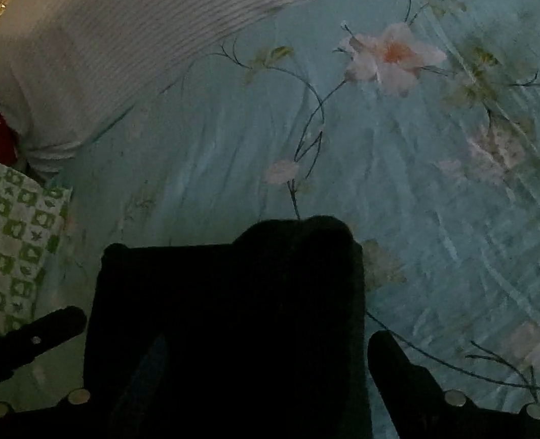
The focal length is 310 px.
Locate the green-and-white checked cushion and estimate the distance from the camera (centimeters). Not visible? Then just say missing.
(6, 252), 40.7 cm

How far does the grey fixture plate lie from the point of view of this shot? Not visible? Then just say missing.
missing

